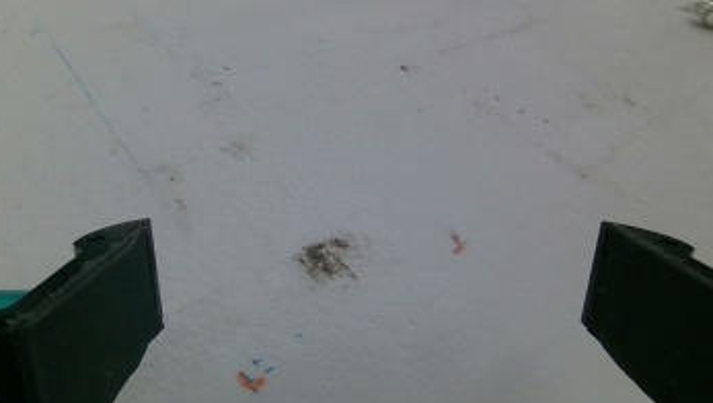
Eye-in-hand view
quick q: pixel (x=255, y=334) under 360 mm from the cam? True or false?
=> True.
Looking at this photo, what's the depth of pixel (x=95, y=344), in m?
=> It's roughly 0.067 m from the lens.
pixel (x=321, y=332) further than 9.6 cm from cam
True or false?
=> True.
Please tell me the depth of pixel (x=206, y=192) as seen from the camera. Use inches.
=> About 7.4 in from the camera.
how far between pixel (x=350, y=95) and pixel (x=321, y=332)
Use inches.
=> About 5.8 in apart.
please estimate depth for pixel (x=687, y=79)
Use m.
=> That's 0.336 m.
